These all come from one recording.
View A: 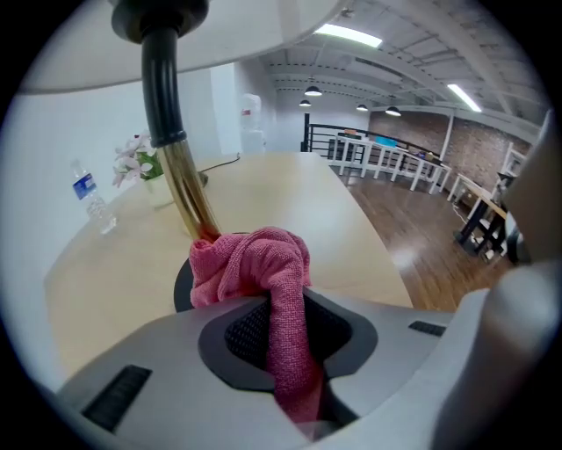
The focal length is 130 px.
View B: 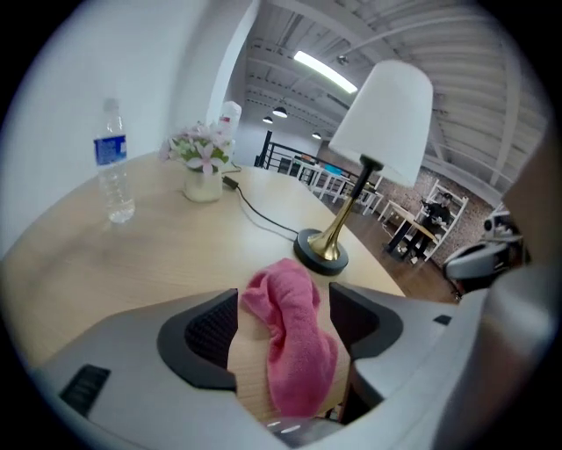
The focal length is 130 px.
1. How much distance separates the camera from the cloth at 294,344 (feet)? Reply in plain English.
Depth: 0.4 ft.
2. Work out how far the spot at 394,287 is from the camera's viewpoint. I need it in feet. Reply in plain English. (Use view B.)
The spot at 394,287 sits about 0.9 ft away.
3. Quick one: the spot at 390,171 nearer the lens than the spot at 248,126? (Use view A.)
nope
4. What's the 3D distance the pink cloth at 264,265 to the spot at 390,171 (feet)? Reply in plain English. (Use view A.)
It comes to 14.1 ft.
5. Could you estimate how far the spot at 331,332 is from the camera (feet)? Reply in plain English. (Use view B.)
Around 0.5 ft.
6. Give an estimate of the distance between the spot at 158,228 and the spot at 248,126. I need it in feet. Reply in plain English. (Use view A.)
I get 6.0 ft.
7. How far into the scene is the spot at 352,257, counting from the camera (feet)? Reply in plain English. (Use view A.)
The spot at 352,257 sits about 0.6 ft away.
